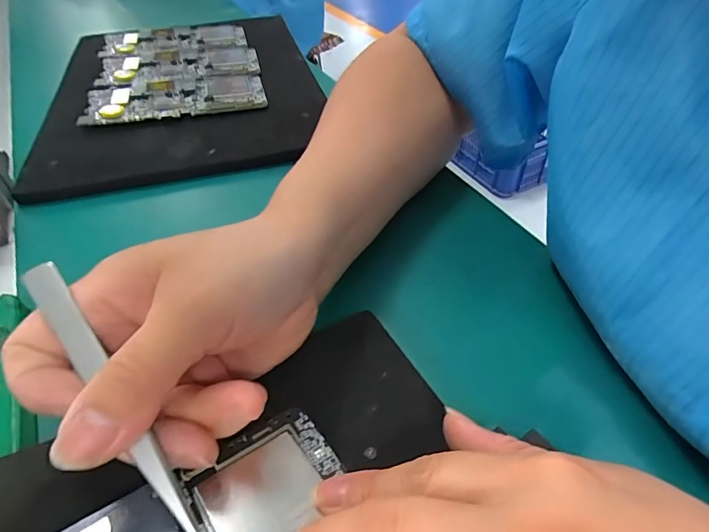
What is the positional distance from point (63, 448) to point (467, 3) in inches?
11.56

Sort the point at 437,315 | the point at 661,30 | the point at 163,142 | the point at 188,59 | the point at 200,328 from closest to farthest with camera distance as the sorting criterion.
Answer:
the point at 200,328, the point at 661,30, the point at 437,315, the point at 163,142, the point at 188,59

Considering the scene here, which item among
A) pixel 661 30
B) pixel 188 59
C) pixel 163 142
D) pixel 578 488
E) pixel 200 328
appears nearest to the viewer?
pixel 578 488

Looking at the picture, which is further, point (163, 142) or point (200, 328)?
point (163, 142)

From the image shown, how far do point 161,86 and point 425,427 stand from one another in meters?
0.38

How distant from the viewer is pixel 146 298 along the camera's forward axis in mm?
159

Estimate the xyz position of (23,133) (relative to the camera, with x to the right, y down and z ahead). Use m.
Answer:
(-0.326, -0.131, 0.433)

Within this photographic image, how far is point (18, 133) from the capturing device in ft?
1.41

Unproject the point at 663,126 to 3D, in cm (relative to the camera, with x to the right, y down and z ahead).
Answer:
(12.8, -5.8, 18.2)

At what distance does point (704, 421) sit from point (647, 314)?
0.05 meters

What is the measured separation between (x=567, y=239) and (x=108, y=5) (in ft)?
2.42

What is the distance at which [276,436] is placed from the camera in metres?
0.18

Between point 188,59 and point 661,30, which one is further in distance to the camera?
point 188,59

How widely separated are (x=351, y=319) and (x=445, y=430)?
0.248ft

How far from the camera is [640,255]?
0.639 feet

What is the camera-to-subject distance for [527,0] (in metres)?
0.22

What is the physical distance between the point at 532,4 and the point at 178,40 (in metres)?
0.40

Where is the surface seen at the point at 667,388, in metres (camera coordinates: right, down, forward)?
(0.133, 0.052, 0.186)

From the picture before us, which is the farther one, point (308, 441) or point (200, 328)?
point (308, 441)

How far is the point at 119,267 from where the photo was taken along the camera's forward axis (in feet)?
0.53

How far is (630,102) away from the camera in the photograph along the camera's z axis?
0.616 feet

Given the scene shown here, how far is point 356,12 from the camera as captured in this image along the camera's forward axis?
2225 millimetres

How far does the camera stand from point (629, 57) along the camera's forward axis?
0.596ft
